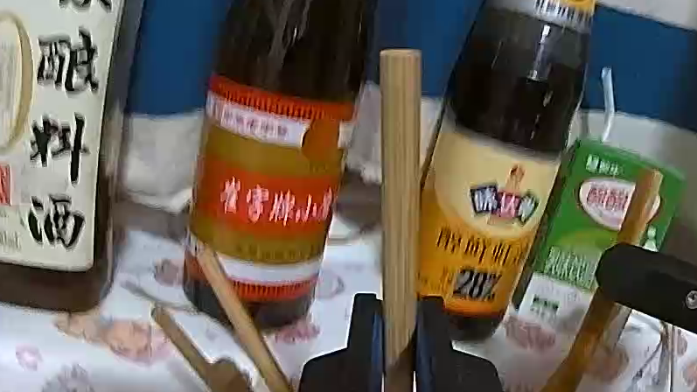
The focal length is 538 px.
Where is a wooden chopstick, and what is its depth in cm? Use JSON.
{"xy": [399, 183], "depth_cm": 9.8}
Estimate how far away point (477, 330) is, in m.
0.254
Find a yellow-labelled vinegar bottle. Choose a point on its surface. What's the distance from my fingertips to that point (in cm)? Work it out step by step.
Where the fingertips would meet: pixel (389, 311), depth: about 13.1 cm
Yellow-labelled vinegar bottle: pixel (521, 130), depth: about 22.6 cm
Forward = object depth - fingertip depth = 22.6 - 13.1 = 9.5 cm
Right of the fingertips: about 5.7 cm
Down from the fingertips: about -5.2 cm
Total distance = sqrt(forward^2 + right^2 + down^2) = sqrt(9.5^2 + 5.7^2 + (-5.2)^2) = 12.2 cm
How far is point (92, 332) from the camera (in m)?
0.182
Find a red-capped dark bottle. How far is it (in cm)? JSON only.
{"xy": [298, 77], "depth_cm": 19.4}
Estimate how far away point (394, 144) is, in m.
0.096
